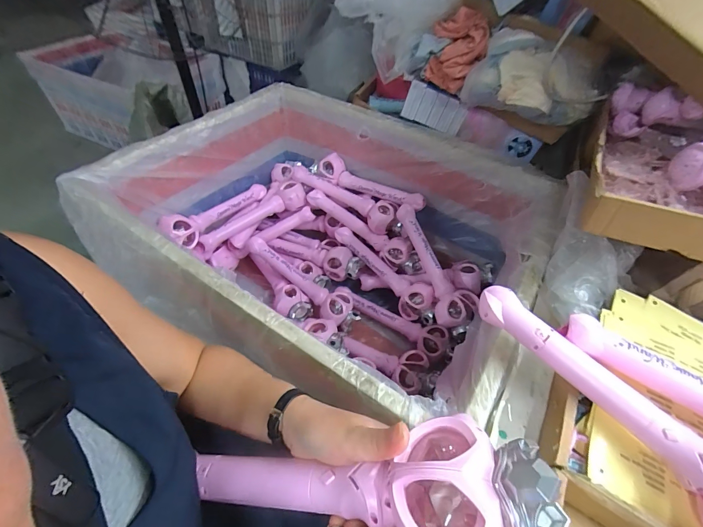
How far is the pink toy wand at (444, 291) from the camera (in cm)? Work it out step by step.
Edge pixels: (408, 204), (454, 327)
Real span: about 33.5 cm
Span in pixels = sqrt((454 - 408)^2 + (327 - 204)^2) = 131 px
Focal length: about 330 px
Distance from the camera = focal length * real span / span in pixels = 330 * 33.5 / 131 = 84.4 cm
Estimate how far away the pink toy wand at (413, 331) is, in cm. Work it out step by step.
Edge pixels: (351, 293), (445, 353)
Real span: about 29.9 cm
Span in pixels = sqrt((445 - 351)^2 + (353 - 293)^2) = 112 px
Distance from the camera = focal length * real span / span in pixels = 330 * 29.9 / 112 = 88.1 cm
